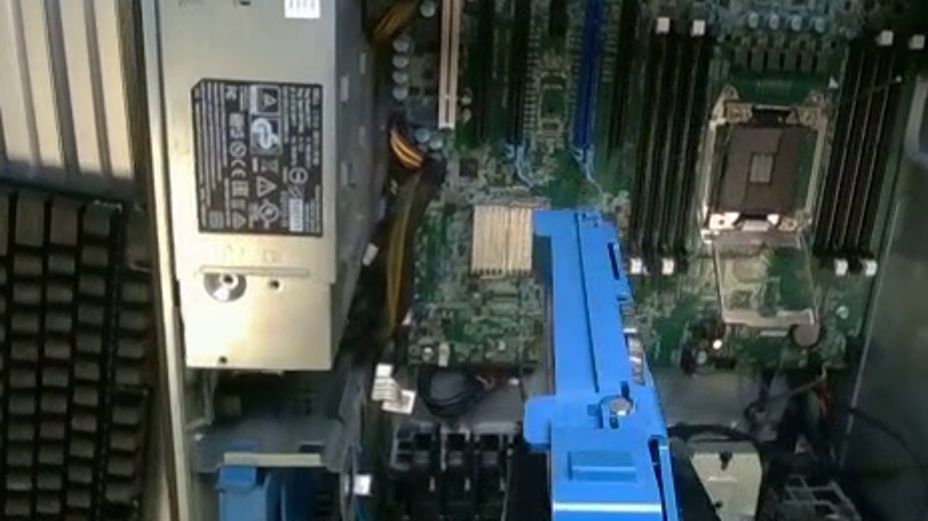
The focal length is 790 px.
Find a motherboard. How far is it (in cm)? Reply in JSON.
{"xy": [684, 77], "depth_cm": 48.1}
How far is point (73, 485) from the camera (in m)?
0.515
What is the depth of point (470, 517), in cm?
46.7
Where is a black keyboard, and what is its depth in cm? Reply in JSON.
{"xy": [47, 311], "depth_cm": 47.8}
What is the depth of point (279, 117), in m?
0.316
